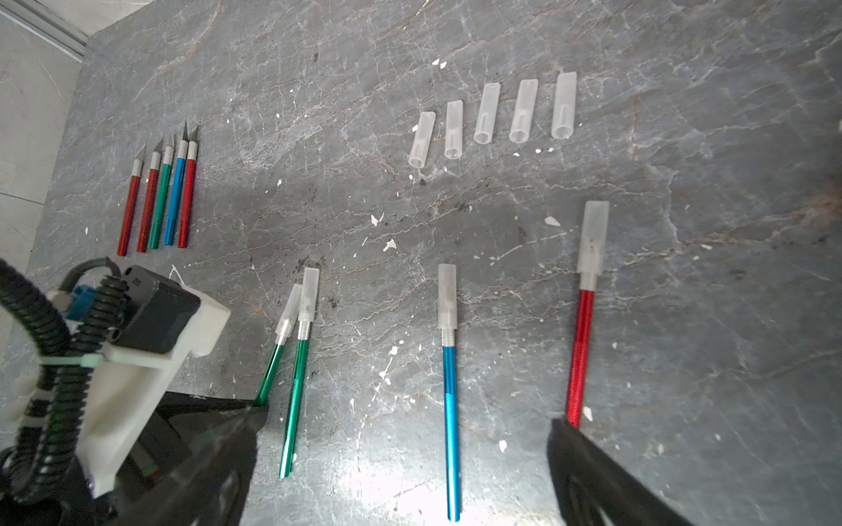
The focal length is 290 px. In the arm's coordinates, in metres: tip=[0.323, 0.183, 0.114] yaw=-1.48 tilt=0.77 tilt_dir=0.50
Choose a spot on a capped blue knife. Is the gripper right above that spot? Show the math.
Capped blue knife: pixel (449, 387)
Where the gripper would land: (464, 386)
Offset right in the picture ≈ -0.009 m
Offset up in the picture ≈ 0.000 m
Picture right, in the arm's axes = (cos(yaw), sin(yaw)) = (cos(-1.48), sin(-1.48)) = (0.091, -0.996)
Picture up, in the arm's axes = (-sin(yaw), cos(yaw)) = (0.996, 0.091)
Move = offset right × picture right + offset up × picture up = -0.009 × (0.091, -0.996) + 0.000 × (0.996, 0.091) = (-0.001, 0.009) m
New position = tip + move = (0.323, 0.183) + (-0.001, 0.009) = (0.322, 0.192) m
Length of the move = √((-0.001)² + 0.009²) = 0.009 m
Lined up (within 0.02 m)? 0.009 < 0.02, so yes
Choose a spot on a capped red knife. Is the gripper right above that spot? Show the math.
Capped red knife: pixel (580, 346)
Where the gripper would land: (464, 386)
Offset right in the picture ≈ 0.066 m
Offset up in the picture ≈ 0.023 m
Picture right, in the arm's axes = (cos(yaw), sin(yaw)) = (cos(-1.48), sin(-1.48)) = (0.091, -0.996)
Picture up, in the arm's axes = (-sin(yaw), cos(yaw)) = (0.996, 0.091)
Move = offset right × picture right + offset up × picture up = 0.066 × (0.091, -0.996) + 0.023 × (0.996, 0.091) = (0.029, -0.064) m
New position = tip + move = (0.323, 0.183) + (0.029, -0.064) = (0.352, 0.119) m
Length of the move = √(0.029² + (-0.064)²) = 0.070 m
Lined up (within 0.02 m)? 0.070 ≥ 0.02, so no
